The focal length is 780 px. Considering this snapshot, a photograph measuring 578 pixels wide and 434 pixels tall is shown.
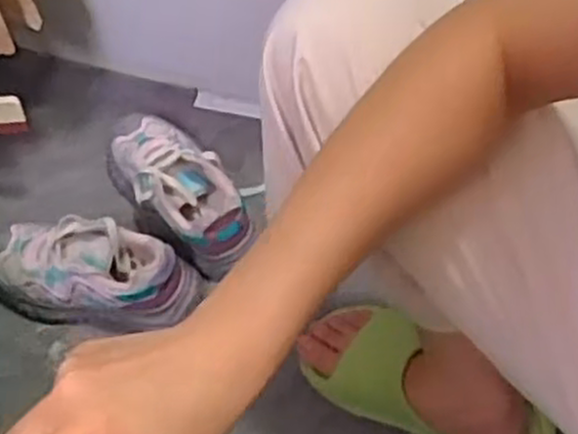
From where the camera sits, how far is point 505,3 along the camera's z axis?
38.8cm

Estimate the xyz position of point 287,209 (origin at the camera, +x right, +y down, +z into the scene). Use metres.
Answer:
(-0.001, -0.004, 0.410)

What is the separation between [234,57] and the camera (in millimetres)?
947

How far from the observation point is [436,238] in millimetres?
494

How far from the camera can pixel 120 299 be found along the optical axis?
0.797 m

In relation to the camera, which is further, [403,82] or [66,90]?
[66,90]

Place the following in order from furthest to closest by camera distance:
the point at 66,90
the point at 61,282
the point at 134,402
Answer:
the point at 66,90 → the point at 61,282 → the point at 134,402

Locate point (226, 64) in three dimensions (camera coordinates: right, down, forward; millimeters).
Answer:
(-77, -188, 961)

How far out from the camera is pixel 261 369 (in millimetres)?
378

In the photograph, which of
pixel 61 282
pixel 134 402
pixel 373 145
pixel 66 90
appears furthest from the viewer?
pixel 66 90

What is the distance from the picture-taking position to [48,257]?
0.817m

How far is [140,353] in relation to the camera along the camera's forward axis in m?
0.373

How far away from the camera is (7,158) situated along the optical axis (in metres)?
0.968

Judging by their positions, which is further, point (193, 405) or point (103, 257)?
point (103, 257)

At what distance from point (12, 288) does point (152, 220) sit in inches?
6.74

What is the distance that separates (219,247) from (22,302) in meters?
0.224

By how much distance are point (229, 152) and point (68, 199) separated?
20.1 cm

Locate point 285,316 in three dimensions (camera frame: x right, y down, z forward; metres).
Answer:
(-0.002, 0.049, 0.385)

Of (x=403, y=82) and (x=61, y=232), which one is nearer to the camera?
(x=403, y=82)

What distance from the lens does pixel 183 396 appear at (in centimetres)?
36.1

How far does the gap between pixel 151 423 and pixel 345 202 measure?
0.143m

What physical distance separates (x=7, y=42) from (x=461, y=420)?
57.0 cm
